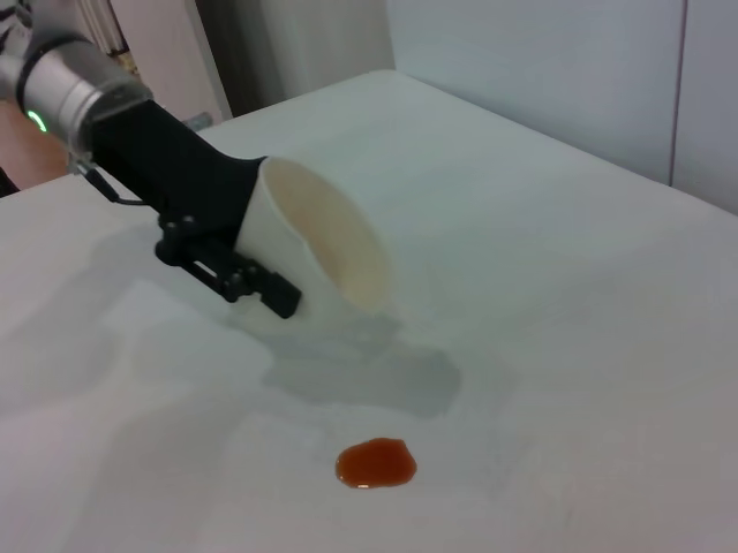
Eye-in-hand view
camera to the stain at pixel (374, 463) distance pls
Reply in plain English. Answer: The stain at pixel (374, 463) is at a depth of 374 mm.
Is it the surface at (525, 472) or the surface at (537, 310) that's farther from the camera? Reply in plain English. Answer: Depth comparison of the surface at (525, 472) and the surface at (537, 310): the farther is the surface at (537, 310).
distance from camera to the desk at pixel (600, 380)? Reply in plain English. Answer: The distance between the lens and the desk at pixel (600, 380) is 400 mm.
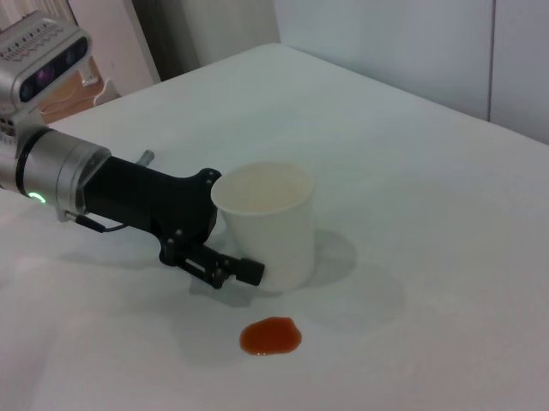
camera to the empty cup at pixel (265, 219) distance pls
Reply in plain English. Answer: The empty cup at pixel (265, 219) is at a depth of 348 mm.
Is it the surface at (194, 28) or the surface at (369, 177) that's farther from the camera? Reply in plain English. Answer: Depth comparison of the surface at (194, 28) and the surface at (369, 177): the farther is the surface at (194, 28).
distance from camera to the surface at (31, 176)? Reply in plain English. Answer: The distance between the lens and the surface at (31, 176) is 363 mm.
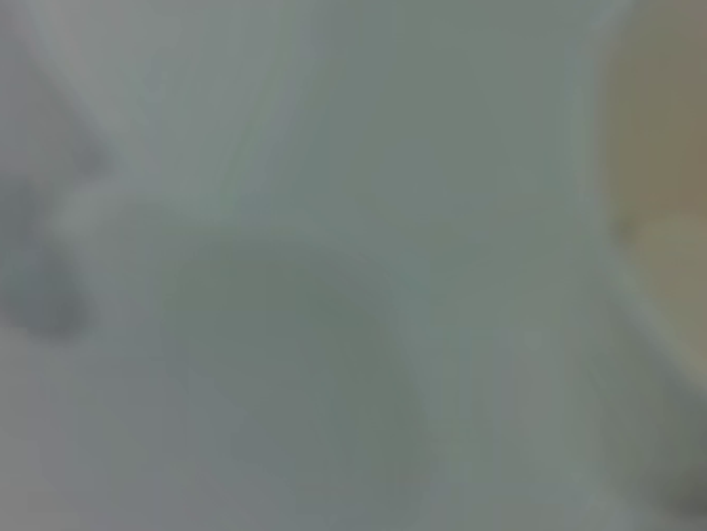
camera to the surface at (22, 269) distance pls
Reply in plain English. Answer: The surface at (22, 269) is at a depth of 227 mm.
distance from camera to the surface at (76, 397)? Reply in plain English. Answer: The distance between the lens and the surface at (76, 397) is 220 mm.
